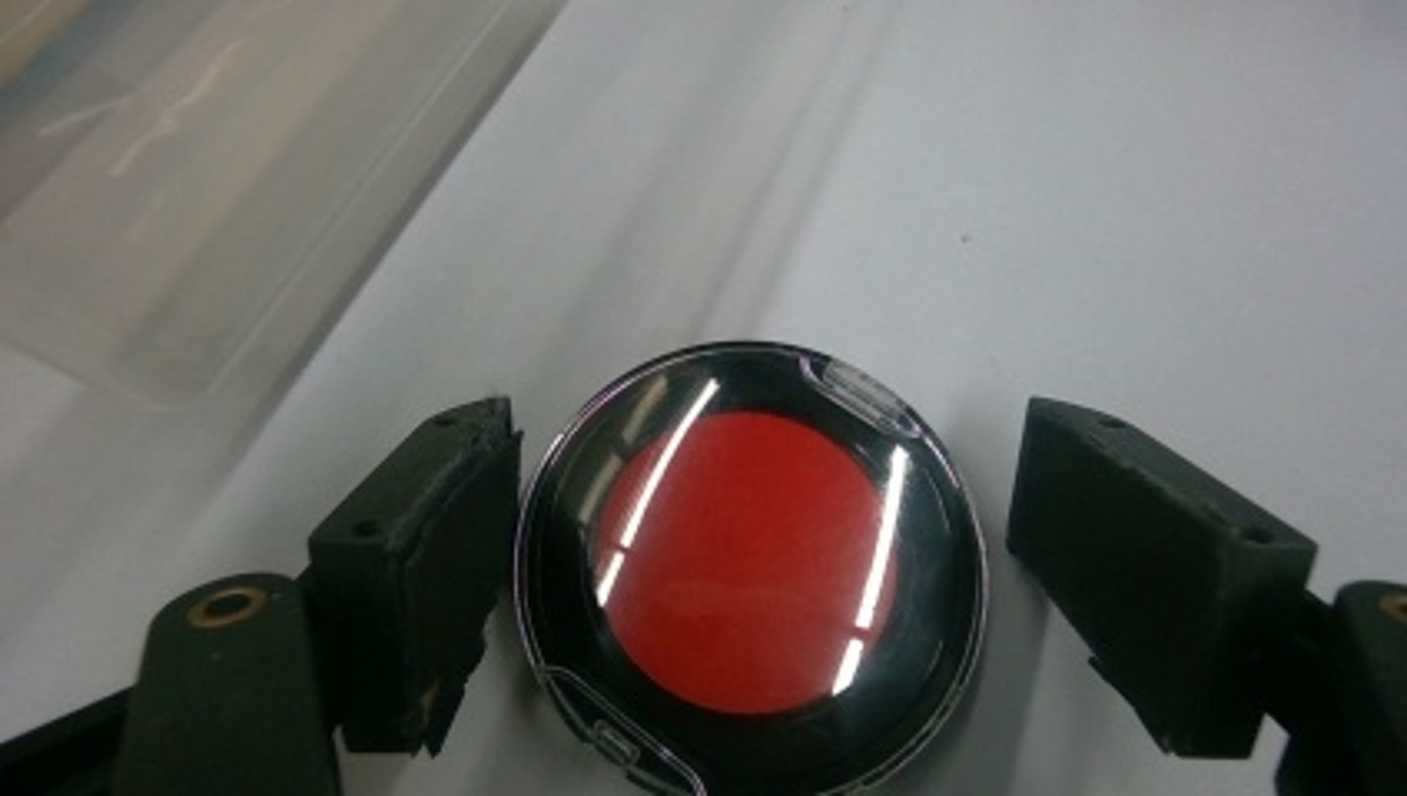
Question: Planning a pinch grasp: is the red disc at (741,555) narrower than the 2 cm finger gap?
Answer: No

